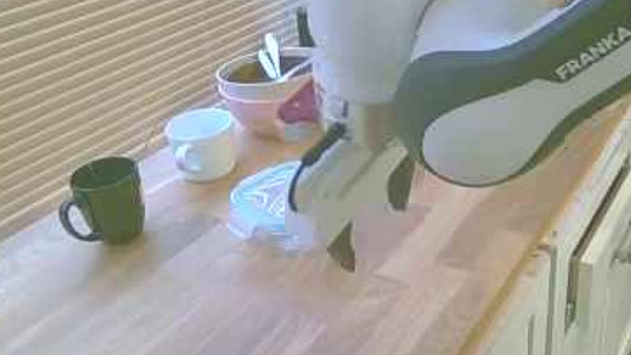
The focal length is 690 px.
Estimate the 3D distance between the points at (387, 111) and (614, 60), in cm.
19.7
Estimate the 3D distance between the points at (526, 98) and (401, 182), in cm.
31.7
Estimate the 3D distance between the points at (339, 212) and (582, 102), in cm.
24.4
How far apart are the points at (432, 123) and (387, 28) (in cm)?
9.5
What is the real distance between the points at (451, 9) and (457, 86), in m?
0.07
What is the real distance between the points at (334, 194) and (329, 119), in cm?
5.9
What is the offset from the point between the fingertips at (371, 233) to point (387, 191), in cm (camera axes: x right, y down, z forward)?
1.6, -4.1, 1.5
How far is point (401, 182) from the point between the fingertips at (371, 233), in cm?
6.0
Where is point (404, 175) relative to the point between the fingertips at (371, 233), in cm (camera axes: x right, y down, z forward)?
3.3, -5.9, -1.7
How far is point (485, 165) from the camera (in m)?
0.41
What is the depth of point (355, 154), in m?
0.54
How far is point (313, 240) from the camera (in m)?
0.55
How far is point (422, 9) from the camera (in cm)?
47.4
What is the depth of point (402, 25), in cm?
47.1
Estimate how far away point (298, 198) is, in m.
0.52
